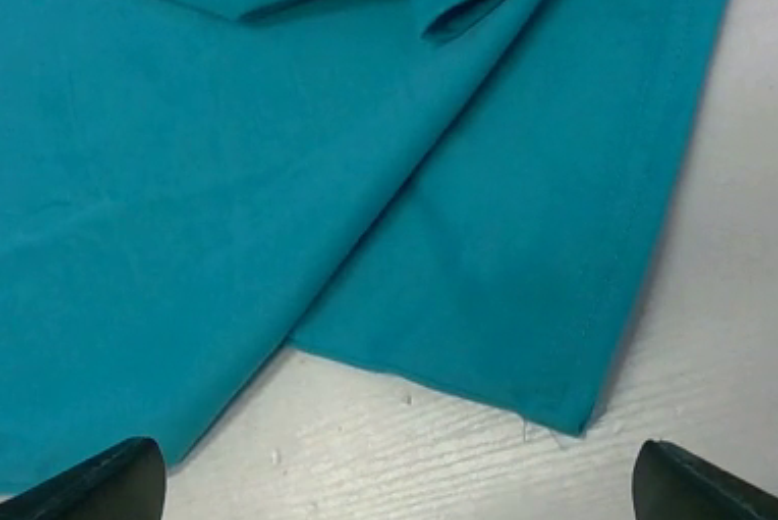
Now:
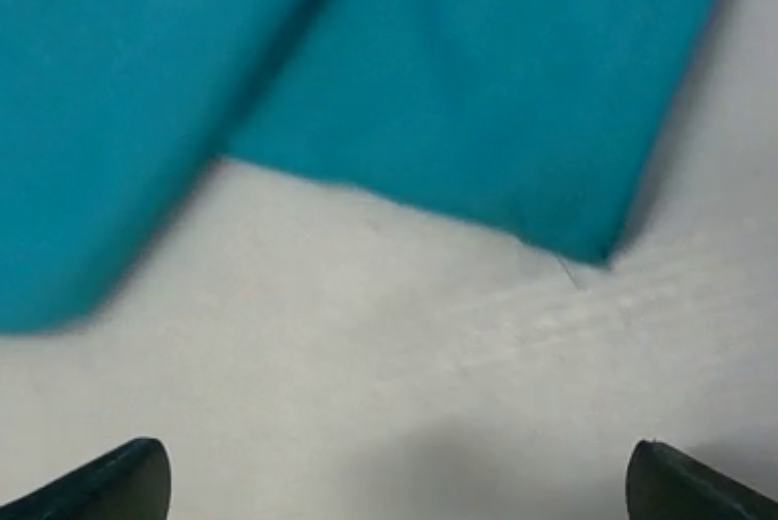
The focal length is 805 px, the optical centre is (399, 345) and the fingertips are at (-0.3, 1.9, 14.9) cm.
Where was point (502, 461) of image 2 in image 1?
out of view
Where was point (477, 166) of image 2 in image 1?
[488, 355]
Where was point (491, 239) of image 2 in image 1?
[498, 413]
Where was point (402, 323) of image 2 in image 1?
[431, 474]
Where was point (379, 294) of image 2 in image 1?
[414, 453]
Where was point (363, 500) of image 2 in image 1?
out of view
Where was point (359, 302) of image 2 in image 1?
[398, 459]
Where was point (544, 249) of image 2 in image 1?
[536, 422]
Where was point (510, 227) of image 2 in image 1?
[512, 403]
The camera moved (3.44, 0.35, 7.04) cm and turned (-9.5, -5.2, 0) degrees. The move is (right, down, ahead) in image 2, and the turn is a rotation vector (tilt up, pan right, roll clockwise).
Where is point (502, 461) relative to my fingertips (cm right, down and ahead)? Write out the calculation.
Match in image 1: out of view, so can't triangulate
Estimated depth ≈ 18.5 cm
Right of the camera = (x - centre x) × depth / focal length = (502 - 399) × 18.5 / 805 = 2.4 cm
Down from the camera = (y - centre y) × depth / focal length = (461 - 345) × 18.5 / 805 = 2.7 cm
From the fingertips = (right, down, depth) - fingertips = (2.4, 2.7, 18.5) - (-0.3, 1.9, 14.9) = (2.7, 0.8, 3.6) cm
If I closed now, would that point be between the fingertips? no
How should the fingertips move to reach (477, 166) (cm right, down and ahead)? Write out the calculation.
Match in image 1: (488, 355)
Lens distortion: small
Corrected for the turn = (488, 355) rotated by (9.5, 5.2, 0) degrees = (565, 220)
Shift in x = 565 - 477 = 88 px
Pixels from centre = 565 - 399 = 166 px
Depth = (focal length × move right - pixels from centre × move ahead) / shift = (805 × 3.44 - 166 × 7.04) / 88 = (2769.2 - 1168.64) / 88 = 1600.56 / 88 = 18.2 cm
Right of the camera = (x - centre x) × depth / focal length = (477 - 399) × 18.2 / 805 = 1.8 cm
Down from the camera = (y - centre y) × depth / focal length = (166 - 345) × 18.2 / 805 = -4.0 cm
From the fingertips = (right, down, depth) - fingertips = (1.8, -4.0, 18.2) - (-0.3, 1.9, 14.9) = (2.1, -5.9, 3.3) cm
If I closed now, would that point be between the fingertips? no
